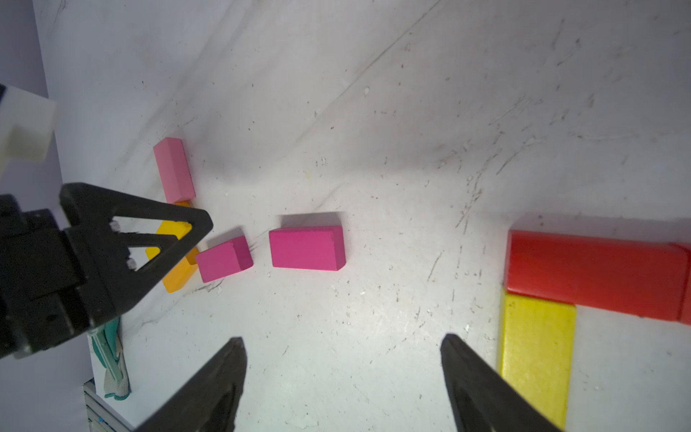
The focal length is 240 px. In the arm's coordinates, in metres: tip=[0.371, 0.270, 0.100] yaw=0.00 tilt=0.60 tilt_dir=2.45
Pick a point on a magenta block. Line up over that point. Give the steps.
Magenta block: pixel (310, 248)
Going straight down, the gripper lands at: (398, 278)
Error right in the picture ~ -0.062 m
Error up in the picture ~ 0.016 m
Picture right, in the arm's axes = (cos(yaw), sin(yaw)) = (cos(0.00), sin(0.00)) = (1.000, 0.000)
Picture up, in the arm's axes = (-sin(yaw), cos(yaw)) = (0.000, 1.000)
Move = error right * picture right + error up * picture up = -0.062 * (1.000, 0.000) + 0.016 * (0.000, 1.000) = (-0.062, 0.016) m
Goal = tip + move = (0.371, 0.270) + (-0.062, 0.016) = (0.309, 0.286) m
Distance to move = sqrt((-0.062)**2 + 0.016**2) = 0.064 m
Lined up before moving (within 0.02 m)? 0.064 >= 0.02, so no
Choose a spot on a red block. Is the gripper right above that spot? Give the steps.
Red block: pixel (624, 276)
Going straight down, the gripper lands at: (398, 278)
Error right in the picture ~ 0.104 m
Error up in the picture ~ 0.022 m
Picture right, in the arm's axes = (cos(yaw), sin(yaw)) = (cos(0.00), sin(0.00)) = (1.000, 0.000)
Picture up, in the arm's axes = (-sin(yaw), cos(yaw)) = (0.000, 1.000)
Move = error right * picture right + error up * picture up = 0.104 * (1.000, 0.000) + 0.022 * (0.000, 1.000) = (0.104, 0.022) m
Goal = tip + move = (0.371, 0.270) + (0.104, 0.022) = (0.475, 0.292) m
Distance to move = sqrt(0.104**2 + 0.022**2) = 0.106 m
Lined up (within 0.02 m)? 0.106 >= 0.02, so no
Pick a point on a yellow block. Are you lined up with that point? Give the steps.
Yellow block: pixel (536, 345)
Going straight down, the gripper lands at: (398, 278)
Error right in the picture ~ 0.076 m
Error up in the picture ~ -0.017 m
Picture right, in the arm's axes = (cos(yaw), sin(yaw)) = (cos(0.00), sin(0.00)) = (1.000, 0.000)
Picture up, in the arm's axes = (-sin(yaw), cos(yaw)) = (0.000, 1.000)
Move = error right * picture right + error up * picture up = 0.076 * (1.000, 0.000) + (-0.017) * (0.000, 1.000) = (0.076, -0.017) m
Goal = tip + move = (0.371, 0.270) + (0.076, -0.017) = (0.447, 0.253) m
Distance to move = sqrt(0.076**2 + (-0.017)**2) = 0.078 m
Lined up (within 0.02 m)? 0.078 >= 0.02, so no
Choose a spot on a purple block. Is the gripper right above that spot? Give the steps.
Purple block: pixel (224, 260)
Going straight down, the gripper lands at: (398, 278)
Error right in the picture ~ -0.160 m
Error up in the picture ~ -0.006 m (measured parallel to the ground, though from here the point appears above the landing spot)
Picture right, in the arm's axes = (cos(yaw), sin(yaw)) = (cos(0.00), sin(0.00)) = (1.000, 0.000)
Picture up, in the arm's axes = (-sin(yaw), cos(yaw)) = (0.000, 1.000)
Move = error right * picture right + error up * picture up = -0.160 * (1.000, 0.000) + (-0.006) * (0.000, 1.000) = (-0.160, -0.006) m
Goal = tip + move = (0.371, 0.270) + (-0.160, -0.006) = (0.211, 0.264) m
Distance to move = sqrt((-0.160)**2 + (-0.006)**2) = 0.160 m
Lined up (within 0.02 m)? 0.160 >= 0.02, so no
